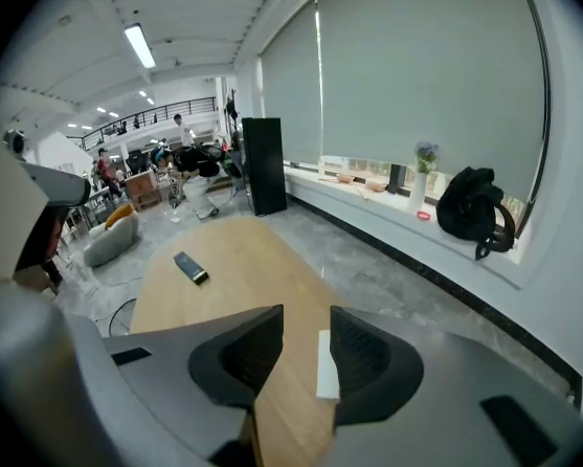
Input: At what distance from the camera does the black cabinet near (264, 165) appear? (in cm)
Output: 156.0 cm.
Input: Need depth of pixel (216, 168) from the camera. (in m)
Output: 1.769 m.
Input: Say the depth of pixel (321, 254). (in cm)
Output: 112.9 cm.
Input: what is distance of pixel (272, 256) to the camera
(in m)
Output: 0.469 m.
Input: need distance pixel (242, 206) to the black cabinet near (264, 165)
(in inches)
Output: 30.3 in.
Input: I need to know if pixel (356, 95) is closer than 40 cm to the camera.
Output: No.
